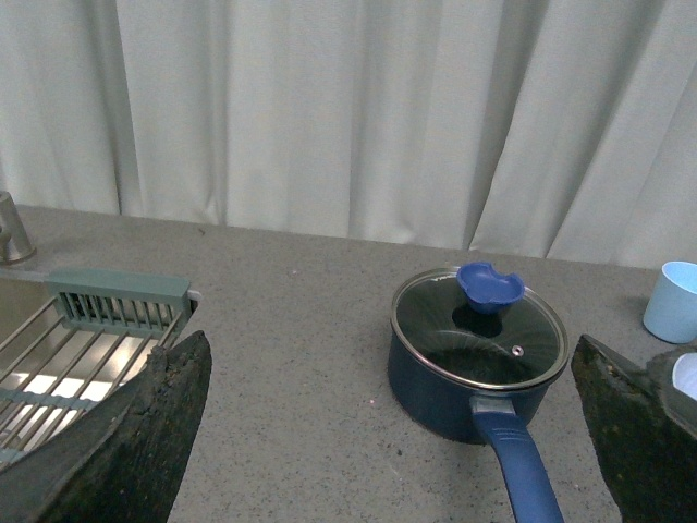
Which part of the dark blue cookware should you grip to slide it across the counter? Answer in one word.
Handle

Where along the depth axis is the pot at [447, 386], counting from the camera? Measure in millimeters.
371 mm

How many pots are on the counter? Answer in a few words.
Just one pot

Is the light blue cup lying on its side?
No, it's upright.

